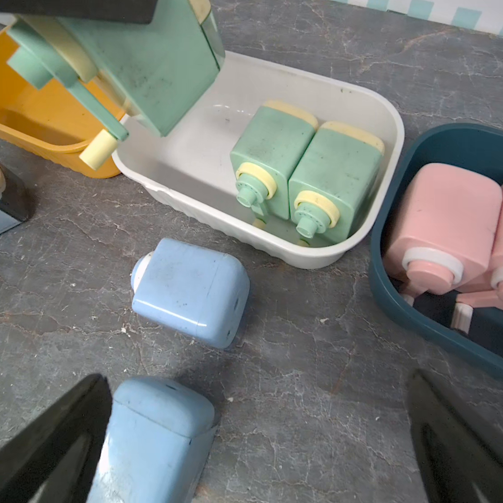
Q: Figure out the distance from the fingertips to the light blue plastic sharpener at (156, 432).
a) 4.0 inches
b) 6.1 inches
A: a) 4.0 inches
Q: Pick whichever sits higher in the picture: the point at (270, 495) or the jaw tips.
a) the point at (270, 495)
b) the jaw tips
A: b) the jaw tips
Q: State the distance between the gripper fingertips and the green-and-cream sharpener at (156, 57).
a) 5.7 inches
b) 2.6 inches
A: a) 5.7 inches
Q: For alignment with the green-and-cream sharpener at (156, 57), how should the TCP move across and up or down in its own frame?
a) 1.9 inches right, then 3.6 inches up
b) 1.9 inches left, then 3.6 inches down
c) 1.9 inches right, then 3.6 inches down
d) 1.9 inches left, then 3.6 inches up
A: d) 1.9 inches left, then 3.6 inches up
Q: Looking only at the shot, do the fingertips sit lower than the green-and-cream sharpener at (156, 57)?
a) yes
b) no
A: a) yes
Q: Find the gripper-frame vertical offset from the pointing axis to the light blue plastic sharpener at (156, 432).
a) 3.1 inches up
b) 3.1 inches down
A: b) 3.1 inches down
